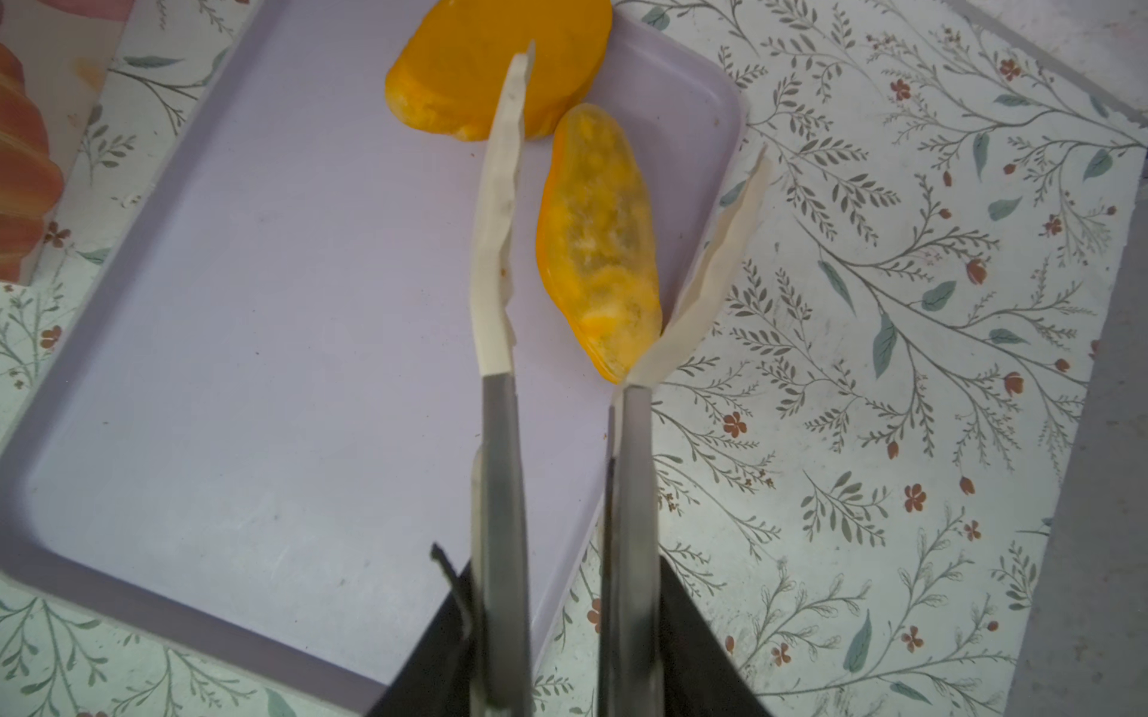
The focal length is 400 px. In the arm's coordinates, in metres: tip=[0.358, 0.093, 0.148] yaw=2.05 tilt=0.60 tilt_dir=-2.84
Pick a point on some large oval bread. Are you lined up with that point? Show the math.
Large oval bread: pixel (447, 75)
Spot straight below the gripper: (537, 476)
Error right in the picture ≈ -0.043 m
Error up in the picture ≈ 0.168 m
Picture right, in the arm's axes = (cos(yaw), sin(yaw)) = (cos(2.05), sin(2.05)) = (-0.461, 0.887)
Picture up, in the arm's axes = (-sin(yaw), cos(yaw)) = (-0.887, -0.461)
Move = error right × picture right + error up × picture up = -0.043 × (-0.461, 0.887) + 0.168 × (-0.887, -0.461) = (-0.129, -0.116) m
Target = tip + move = (0.358, 0.093) + (-0.129, -0.116) = (0.229, -0.023) m
Length of the move = √((-0.129)² + (-0.116)²) = 0.173 m
Lined up (within 0.02 m)? 0.173 ≥ 0.02, so no
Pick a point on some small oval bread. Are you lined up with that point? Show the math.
Small oval bread: pixel (597, 248)
Spot straight below the gripper: (537, 476)
Error right in the picture ≈ 0.026 m
Error up in the picture ≈ 0.108 m
Picture right, in the arm's axes = (cos(yaw), sin(yaw)) = (cos(2.05), sin(2.05)) = (-0.461, 0.887)
Picture up, in the arm's axes = (-sin(yaw), cos(yaw)) = (-0.887, -0.461)
Move = error right × picture right + error up × picture up = 0.026 × (-0.461, 0.887) + 0.108 × (-0.887, -0.461) = (-0.108, -0.027) m
Target = tip + move = (0.358, 0.093) + (-0.108, -0.027) = (0.250, 0.066) m
Length of the move = √((-0.108)² + (-0.027)²) = 0.111 m
Lined up (within 0.02 m)? 0.111 ≥ 0.02, so no
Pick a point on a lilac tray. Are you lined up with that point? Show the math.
Lilac tray: pixel (249, 311)
Spot straight below the gripper: (537, 476)
Error right in the picture ≈ -0.152 m
Error up in the picture ≈ 0.082 m
Picture right, in the arm's axes = (cos(yaw), sin(yaw)) = (cos(2.05), sin(2.05)) = (-0.461, 0.887)
Picture up, in the arm's axes = (-sin(yaw), cos(yaw)) = (-0.887, -0.461)
Move = error right × picture right + error up × picture up = -0.152 × (-0.461, 0.887) + 0.082 × (-0.887, -0.461) = (-0.003, -0.173) m
Target = tip + move = (0.358, 0.093) + (-0.003, -0.173) = (0.355, -0.080) m
Length of the move = √((-0.003)² + (-0.173)²) = 0.173 m
Lined up (within 0.02 m)? 0.173 ≥ 0.02, so no
